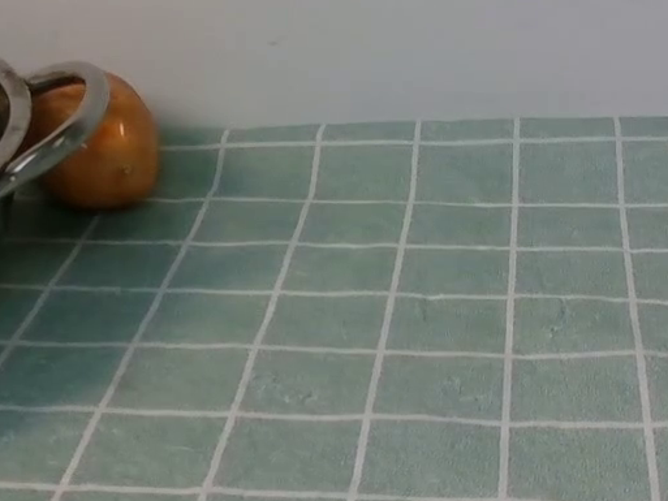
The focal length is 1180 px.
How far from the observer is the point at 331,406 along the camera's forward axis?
16.05 inches

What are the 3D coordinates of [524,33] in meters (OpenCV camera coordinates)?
(0.090, -0.103, 0.558)

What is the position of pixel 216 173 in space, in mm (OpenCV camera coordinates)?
(-56, -37, 572)

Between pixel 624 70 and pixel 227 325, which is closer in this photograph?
pixel 227 325

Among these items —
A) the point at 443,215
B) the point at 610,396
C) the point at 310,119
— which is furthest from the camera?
the point at 310,119

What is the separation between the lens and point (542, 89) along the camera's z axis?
0.573 meters

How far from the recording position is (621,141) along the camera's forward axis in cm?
55.4

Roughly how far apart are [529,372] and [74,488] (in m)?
0.159

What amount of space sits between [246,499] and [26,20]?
0.324 metres

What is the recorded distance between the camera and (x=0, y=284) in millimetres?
495

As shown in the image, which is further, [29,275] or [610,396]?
[29,275]

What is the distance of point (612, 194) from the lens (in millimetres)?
519

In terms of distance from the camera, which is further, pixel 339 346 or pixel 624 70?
pixel 624 70

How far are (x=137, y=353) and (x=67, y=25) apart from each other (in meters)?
0.220

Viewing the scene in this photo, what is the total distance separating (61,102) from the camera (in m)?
0.500

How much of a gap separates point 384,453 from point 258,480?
0.042 metres

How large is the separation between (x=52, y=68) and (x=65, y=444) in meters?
0.221

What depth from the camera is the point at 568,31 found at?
55.4 cm

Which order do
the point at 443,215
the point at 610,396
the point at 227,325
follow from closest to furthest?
the point at 610,396, the point at 227,325, the point at 443,215

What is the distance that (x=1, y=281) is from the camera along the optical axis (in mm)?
497

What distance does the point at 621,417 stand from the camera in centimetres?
38.7

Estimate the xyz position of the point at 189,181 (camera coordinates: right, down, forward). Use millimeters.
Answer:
(-68, -33, 567)
